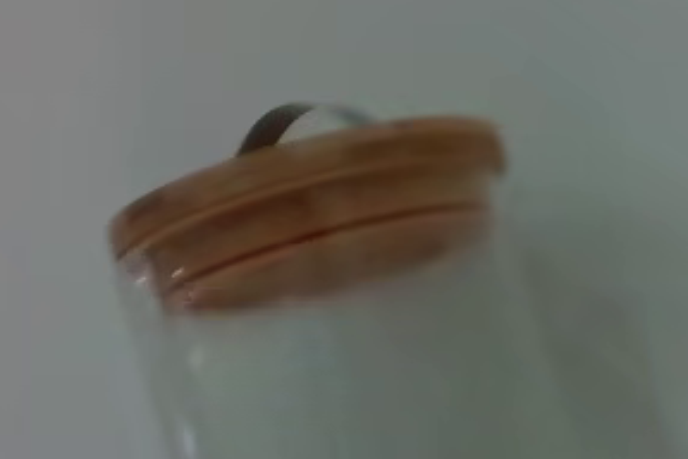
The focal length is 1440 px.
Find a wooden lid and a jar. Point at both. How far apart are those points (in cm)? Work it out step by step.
Wooden lid: at (342, 206), depth ≈ 48.8 cm
Jar: at (376, 457), depth ≈ 49.1 cm
Difference across the image ≈ 8.6 cm
Depth difference = 49.1 - 48.8 = 0.3 cm
Total distance = √(difference across the image² + depth difference²) = √(8.6² + 0.3²) = 8.6 cm
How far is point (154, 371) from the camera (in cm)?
53.7
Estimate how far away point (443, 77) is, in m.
0.64
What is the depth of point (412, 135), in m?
0.49
